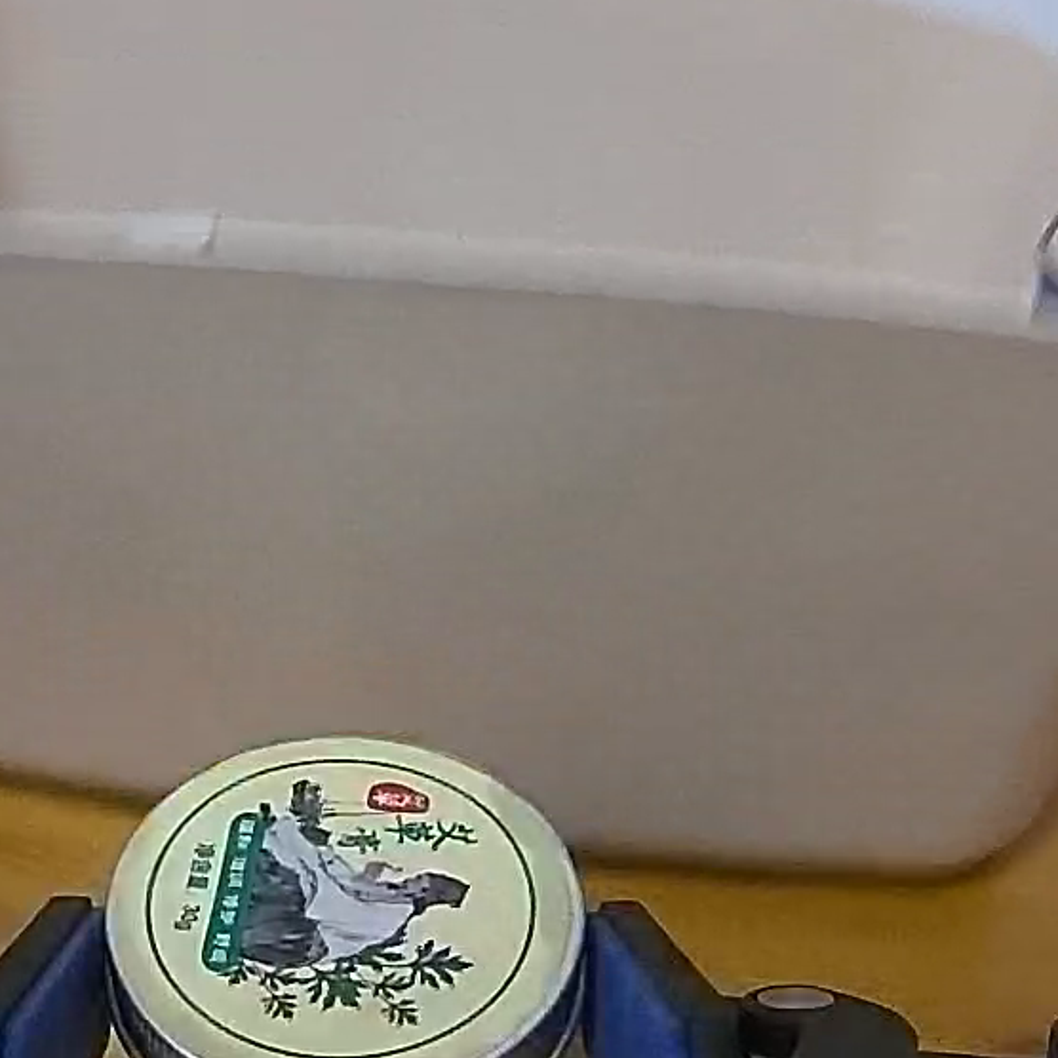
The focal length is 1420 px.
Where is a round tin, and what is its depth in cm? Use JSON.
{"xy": [345, 939], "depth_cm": 12.2}
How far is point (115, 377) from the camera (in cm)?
18.5
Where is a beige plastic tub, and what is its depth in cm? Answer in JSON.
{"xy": [556, 373], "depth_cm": 17.3}
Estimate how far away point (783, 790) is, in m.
0.221
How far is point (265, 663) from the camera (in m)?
0.217
